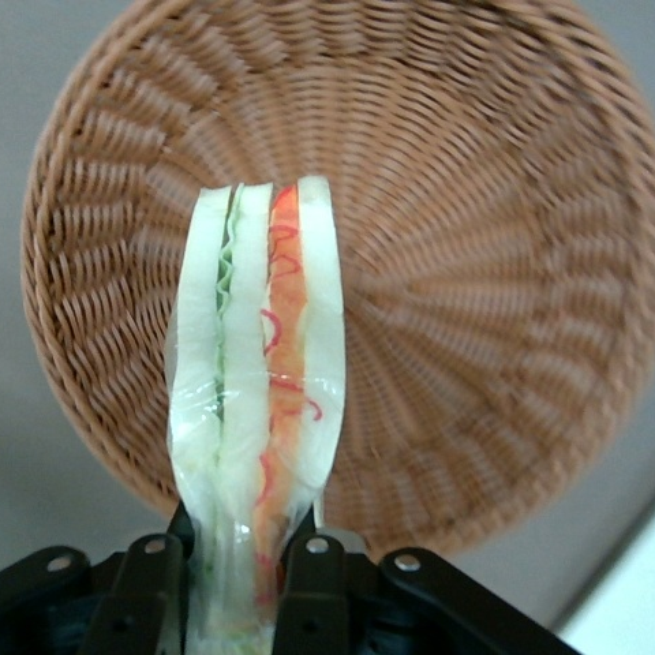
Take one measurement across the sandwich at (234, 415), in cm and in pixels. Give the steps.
Real size ~ 4.6 cm
Opposite edges: (168, 417), (342, 414)
Size in pixels = sqrt((342 - 168)**2 + (417 - 414)**2) = 174 px
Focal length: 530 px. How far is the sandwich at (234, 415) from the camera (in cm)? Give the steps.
Depth = focal length * real size / size in pixels = 530 * 4.6 / 174 = 14.0 cm
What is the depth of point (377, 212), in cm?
27.0
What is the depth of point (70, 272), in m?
0.264
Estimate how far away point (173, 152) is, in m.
0.271
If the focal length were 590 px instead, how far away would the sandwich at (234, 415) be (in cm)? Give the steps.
Depth = focal length * real size / size in pixels = 590 * 4.6 / 174 = 15.6 cm
